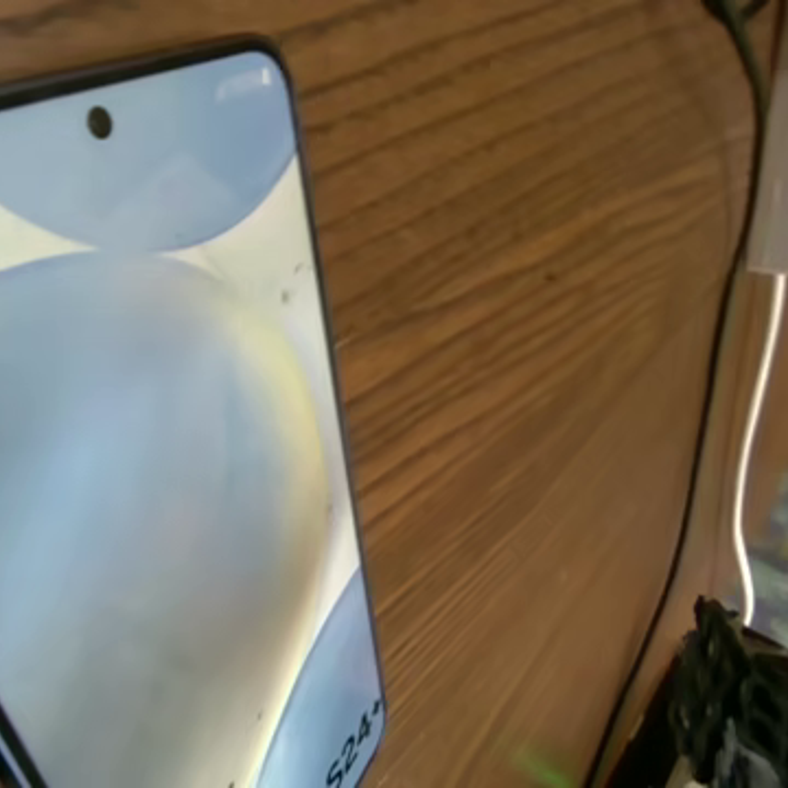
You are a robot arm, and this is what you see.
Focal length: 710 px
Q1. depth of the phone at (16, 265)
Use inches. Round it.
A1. 3

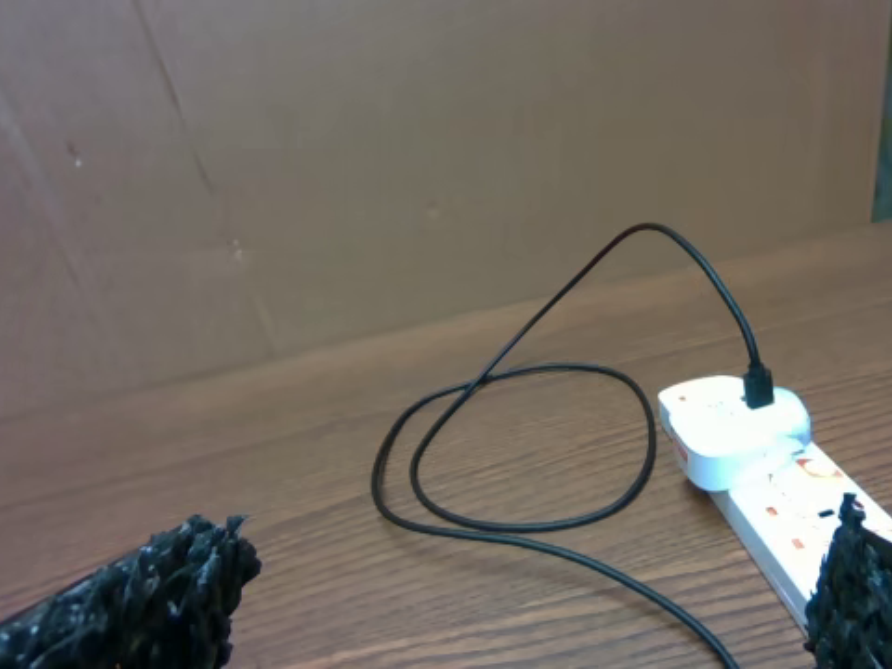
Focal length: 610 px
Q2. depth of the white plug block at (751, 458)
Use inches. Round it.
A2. 12

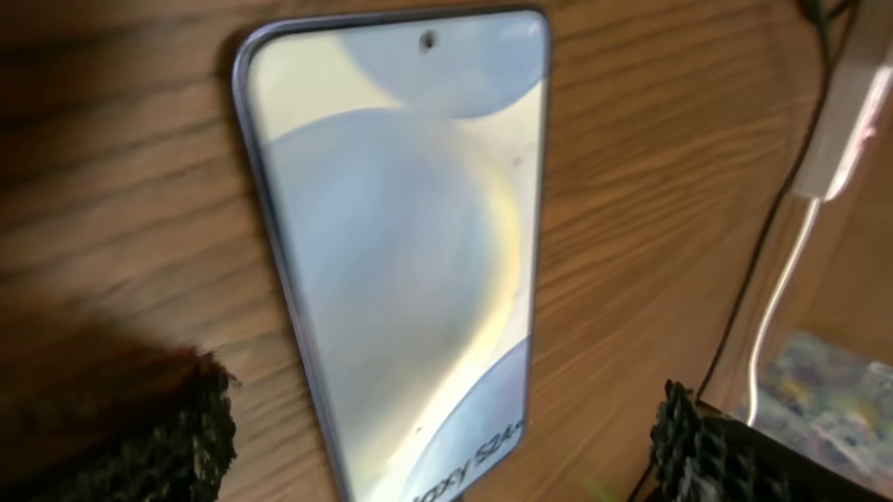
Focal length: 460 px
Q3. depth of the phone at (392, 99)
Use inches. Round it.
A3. 4

